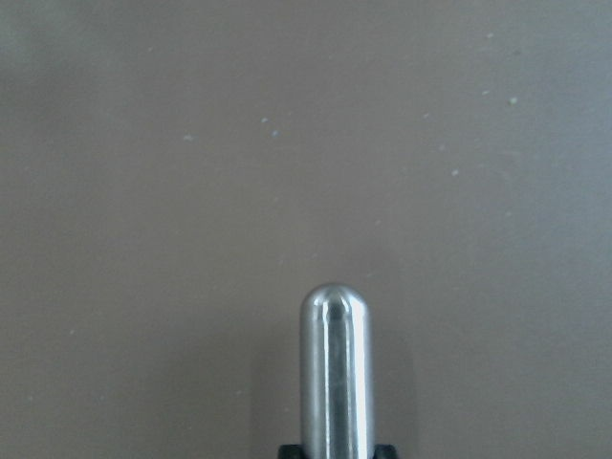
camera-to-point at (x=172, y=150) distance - 7 inches
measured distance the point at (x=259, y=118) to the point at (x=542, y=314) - 6 inches
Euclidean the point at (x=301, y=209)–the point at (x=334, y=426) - 3 inches
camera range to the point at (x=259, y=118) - 7 inches
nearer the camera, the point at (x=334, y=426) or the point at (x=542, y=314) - The point at (x=334, y=426)
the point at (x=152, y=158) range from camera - 7 inches
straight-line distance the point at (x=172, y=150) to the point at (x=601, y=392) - 8 inches
